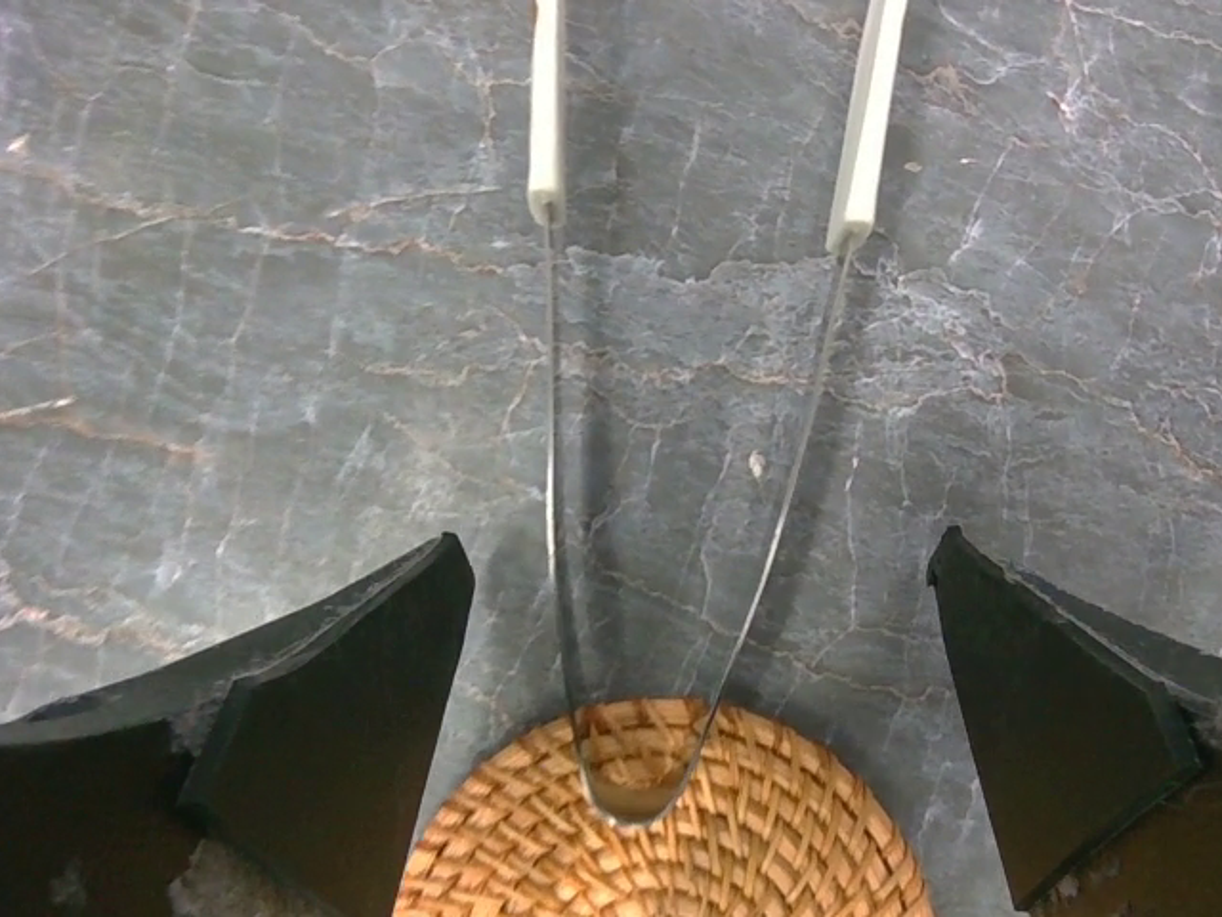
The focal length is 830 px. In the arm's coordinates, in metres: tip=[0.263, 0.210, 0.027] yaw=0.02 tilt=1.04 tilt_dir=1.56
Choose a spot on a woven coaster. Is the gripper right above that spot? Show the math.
Woven coaster: pixel (778, 845)
Where the gripper would land: (697, 558)
Offset right in the image ≈ 0.016 m
Offset up in the image ≈ -0.054 m
Image right, in the arm's axes = (cos(yaw), sin(yaw)) = (cos(0.02), sin(0.02)) = (1.000, 0.020)
Image up, in the arm's axes = (-sin(yaw), cos(yaw)) = (-0.020, 1.000)
Move = offset right · image right + offset up · image up = 0.016 · (1.000, 0.020) + (-0.054) · (-0.020, 1.000) = (0.017, -0.054) m
Target = tip + move = (0.263, 0.210) + (0.017, -0.054) = (0.280, 0.156) m
Distance to move = √(0.017² + (-0.054)²) = 0.057 m
Lined up (within 0.02 m)? 0.057 ≥ 0.02, so no
